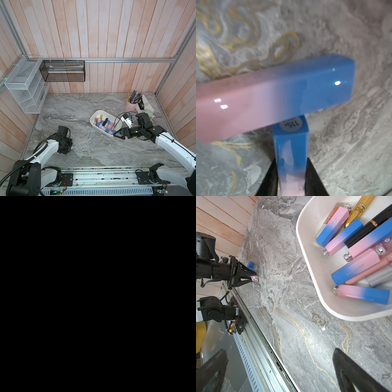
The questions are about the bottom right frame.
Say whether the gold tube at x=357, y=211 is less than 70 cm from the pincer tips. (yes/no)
Yes
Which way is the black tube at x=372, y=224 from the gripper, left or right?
right
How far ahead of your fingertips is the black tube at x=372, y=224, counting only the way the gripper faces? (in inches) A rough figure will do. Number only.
6
